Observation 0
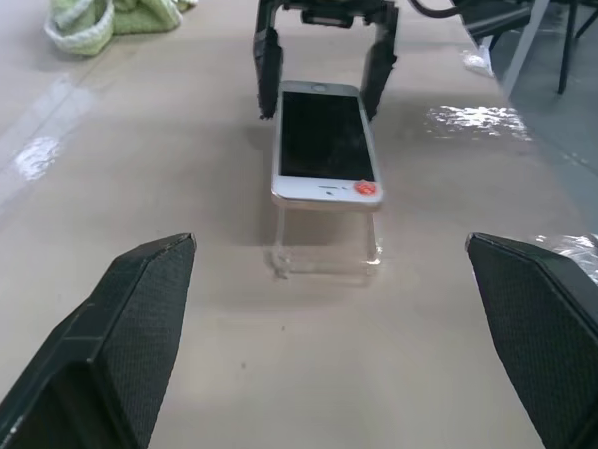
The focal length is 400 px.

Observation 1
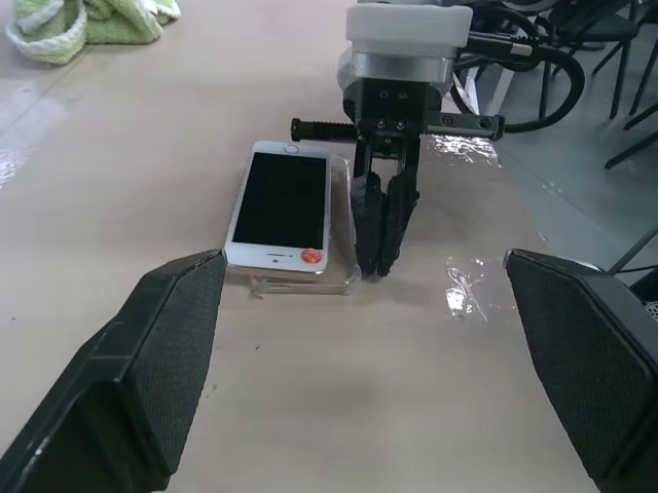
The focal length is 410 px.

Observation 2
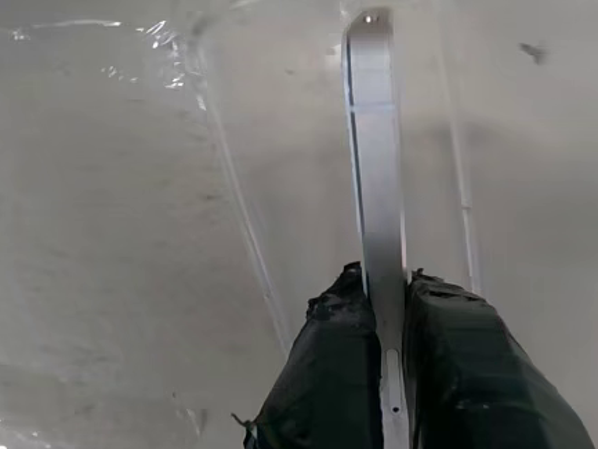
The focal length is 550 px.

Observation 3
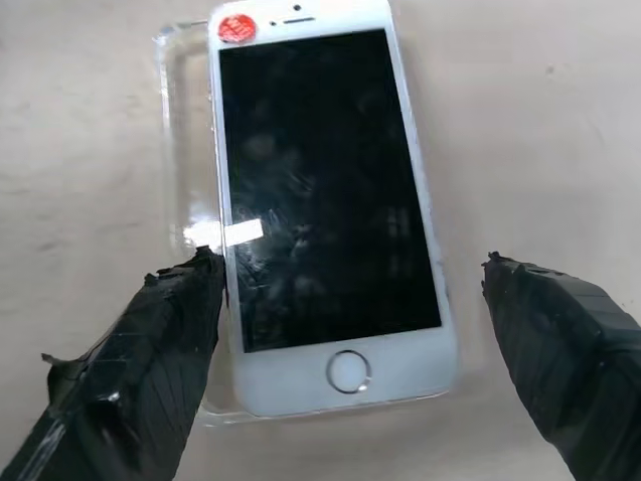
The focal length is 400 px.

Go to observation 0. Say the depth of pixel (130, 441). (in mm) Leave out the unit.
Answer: 65
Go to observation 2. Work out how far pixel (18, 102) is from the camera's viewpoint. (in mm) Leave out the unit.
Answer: 179
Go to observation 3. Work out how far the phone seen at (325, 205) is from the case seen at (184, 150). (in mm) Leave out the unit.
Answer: 52
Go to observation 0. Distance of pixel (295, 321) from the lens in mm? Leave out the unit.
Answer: 187
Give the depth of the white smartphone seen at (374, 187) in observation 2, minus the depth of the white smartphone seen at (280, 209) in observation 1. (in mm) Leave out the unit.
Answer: -156
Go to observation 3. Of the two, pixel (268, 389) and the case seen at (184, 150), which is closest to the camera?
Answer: pixel (268, 389)
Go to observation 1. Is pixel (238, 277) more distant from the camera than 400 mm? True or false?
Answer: False.
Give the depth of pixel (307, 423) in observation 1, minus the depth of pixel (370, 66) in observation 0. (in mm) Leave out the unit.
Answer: -86
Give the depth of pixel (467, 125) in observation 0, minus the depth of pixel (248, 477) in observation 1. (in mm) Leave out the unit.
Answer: 150
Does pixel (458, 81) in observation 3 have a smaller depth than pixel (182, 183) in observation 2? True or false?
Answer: True.
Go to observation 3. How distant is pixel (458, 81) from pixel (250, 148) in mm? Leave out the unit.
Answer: 73
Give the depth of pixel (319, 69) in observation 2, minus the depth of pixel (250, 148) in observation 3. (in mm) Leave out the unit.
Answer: 65
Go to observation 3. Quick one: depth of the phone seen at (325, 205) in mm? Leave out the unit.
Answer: 100
